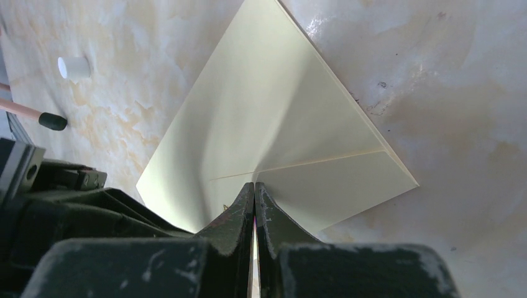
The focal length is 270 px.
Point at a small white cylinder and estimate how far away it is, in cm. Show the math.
Pixel: (74, 65)
Opposite edges: (74, 57), (74, 80)
Apparent span = 80 - 57 = 23 px
Actual span ≈ 2.2 cm
Distance from the camera = focal length · actual span / apparent span = 270 · 2.2 / 23 = 25.8 cm
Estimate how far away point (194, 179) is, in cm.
19.4
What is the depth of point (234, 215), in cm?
9.5
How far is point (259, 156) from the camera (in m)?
0.147
